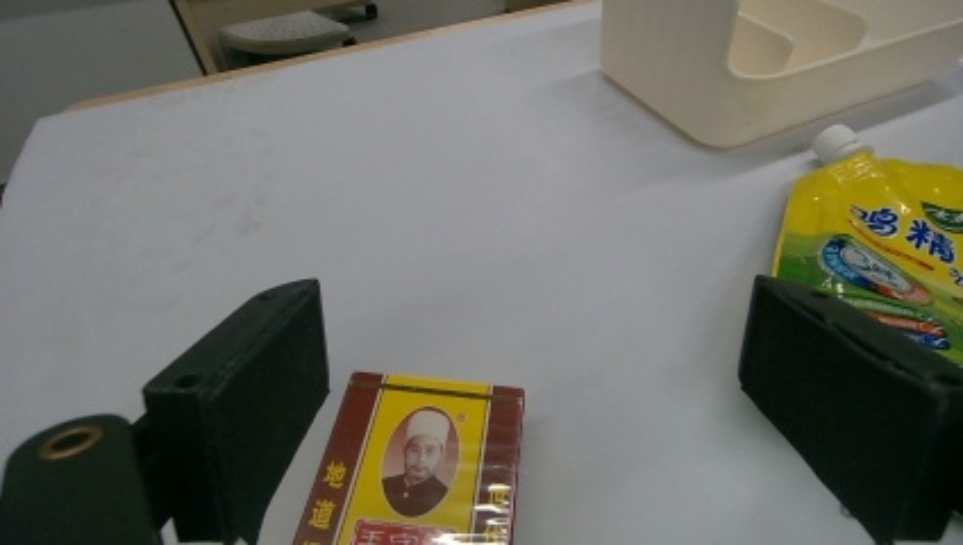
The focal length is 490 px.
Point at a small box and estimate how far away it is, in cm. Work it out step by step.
Position in the image: (416, 482)
Endpoints: (323, 457), (516, 473)
Span in pixels = √((516 − 323)² + (473 − 457)²) = 194 px
Real span ≈ 5.7 cm
Distance = focal length × real span ÷ span in pixels = 490 × 5.7 ÷ 194 = 14.4 cm
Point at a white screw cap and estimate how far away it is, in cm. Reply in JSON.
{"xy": [836, 141], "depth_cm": 26.2}
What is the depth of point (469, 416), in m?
0.156
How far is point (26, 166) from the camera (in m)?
0.296
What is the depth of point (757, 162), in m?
0.283
